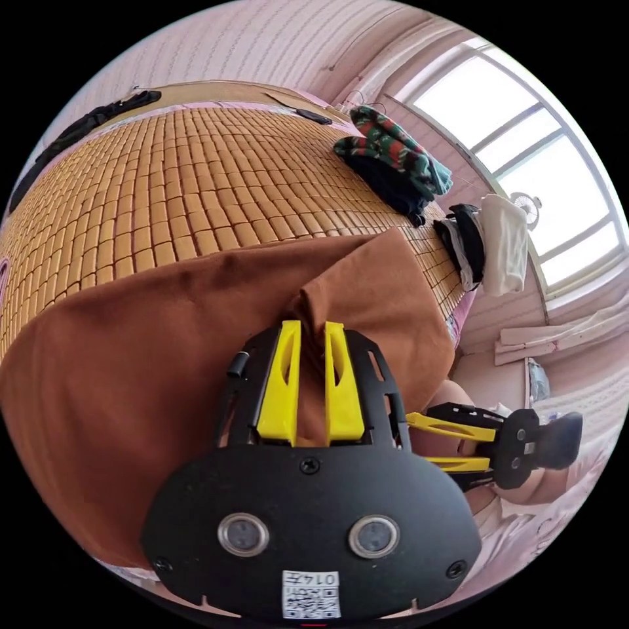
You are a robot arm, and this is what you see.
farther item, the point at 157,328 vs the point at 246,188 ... point at 246,188
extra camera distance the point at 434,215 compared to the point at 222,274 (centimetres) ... 46.4
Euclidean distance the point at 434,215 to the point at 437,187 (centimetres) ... 34.0
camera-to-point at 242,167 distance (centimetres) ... 23.1
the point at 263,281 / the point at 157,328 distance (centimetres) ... 11.1
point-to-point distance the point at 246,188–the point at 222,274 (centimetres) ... 17.1
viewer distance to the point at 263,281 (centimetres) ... 18.0
